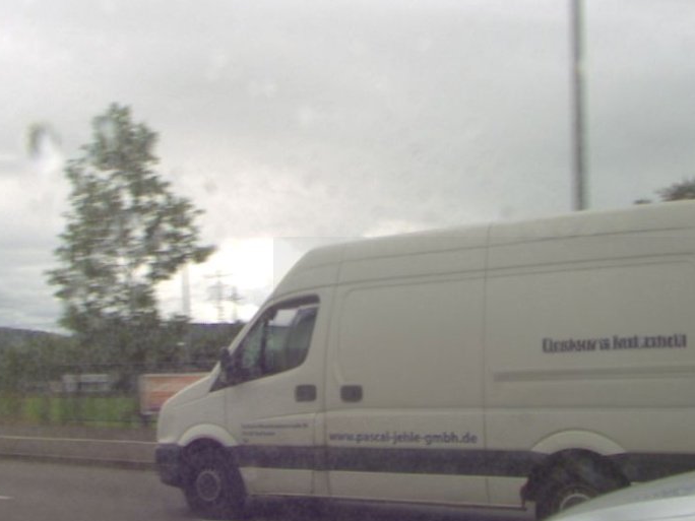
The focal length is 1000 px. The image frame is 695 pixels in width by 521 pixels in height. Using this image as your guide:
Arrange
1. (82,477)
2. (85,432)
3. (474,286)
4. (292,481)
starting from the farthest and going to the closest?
(85,432) > (82,477) > (292,481) > (474,286)

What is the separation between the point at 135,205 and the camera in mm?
21440

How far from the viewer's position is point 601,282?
7945 millimetres

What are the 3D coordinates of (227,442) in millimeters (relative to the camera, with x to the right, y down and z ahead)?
(-1211, 1741, 9820)

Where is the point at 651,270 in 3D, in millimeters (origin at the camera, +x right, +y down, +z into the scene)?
(2214, 92, 7772)

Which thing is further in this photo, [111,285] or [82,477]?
[111,285]

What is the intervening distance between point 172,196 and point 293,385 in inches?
504

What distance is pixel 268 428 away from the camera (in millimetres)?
9303

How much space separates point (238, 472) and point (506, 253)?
3239mm

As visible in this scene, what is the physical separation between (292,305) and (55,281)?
13946mm

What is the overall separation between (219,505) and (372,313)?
240cm

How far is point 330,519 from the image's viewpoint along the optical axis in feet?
31.7

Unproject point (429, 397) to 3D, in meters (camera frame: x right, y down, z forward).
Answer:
(0.67, 1.11, 8.47)

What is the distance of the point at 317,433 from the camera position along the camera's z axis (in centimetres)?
900

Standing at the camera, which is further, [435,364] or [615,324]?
[435,364]

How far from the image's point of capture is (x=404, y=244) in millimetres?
8905

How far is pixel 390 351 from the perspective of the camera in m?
8.73

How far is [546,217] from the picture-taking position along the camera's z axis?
835 cm

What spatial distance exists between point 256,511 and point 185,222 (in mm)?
13995

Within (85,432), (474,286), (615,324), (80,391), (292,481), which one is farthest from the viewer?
(80,391)

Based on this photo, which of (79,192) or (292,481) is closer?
(292,481)

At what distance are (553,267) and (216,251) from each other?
65.6 ft

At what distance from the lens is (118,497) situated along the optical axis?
11.2 meters
